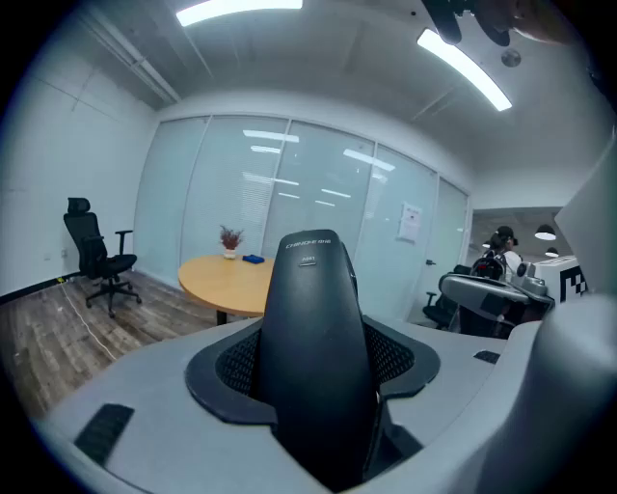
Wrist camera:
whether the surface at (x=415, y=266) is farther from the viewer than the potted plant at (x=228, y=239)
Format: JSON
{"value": true}
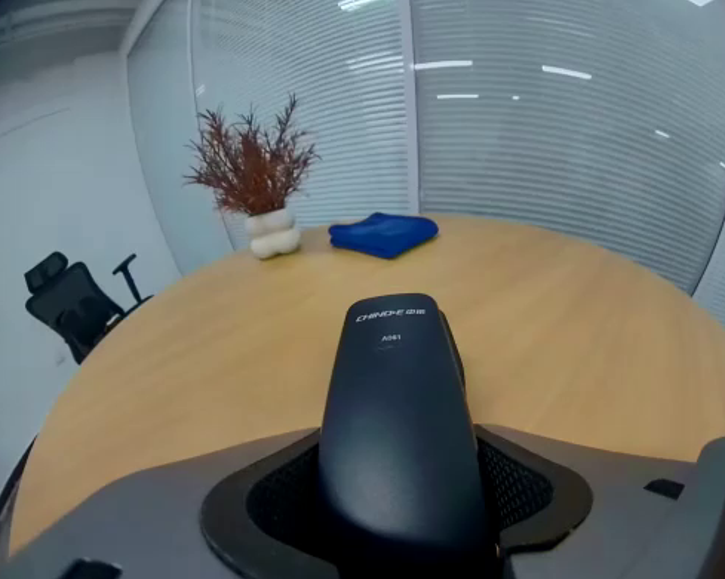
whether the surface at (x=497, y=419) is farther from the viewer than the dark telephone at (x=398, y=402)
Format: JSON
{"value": true}
